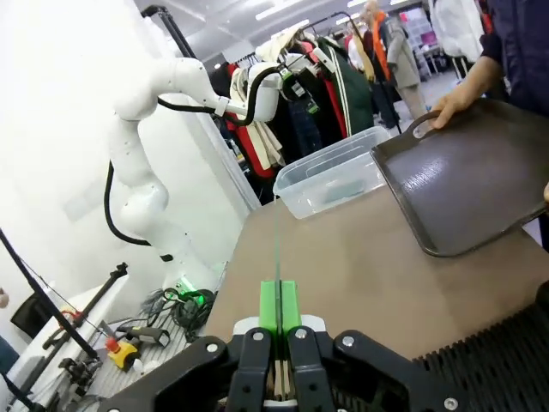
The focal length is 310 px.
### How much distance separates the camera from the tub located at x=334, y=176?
approximately 71.0 cm

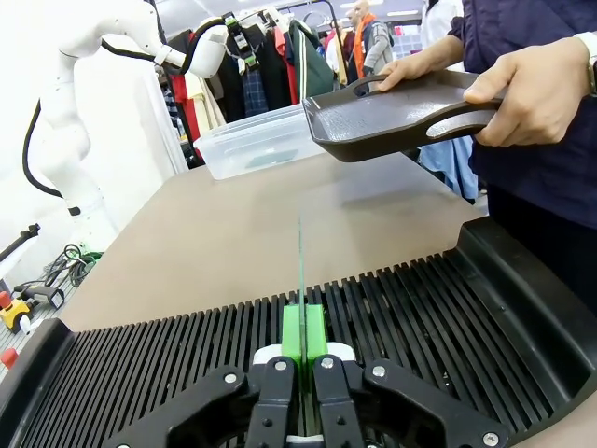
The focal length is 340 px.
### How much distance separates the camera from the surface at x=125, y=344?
approximately 27.5 cm

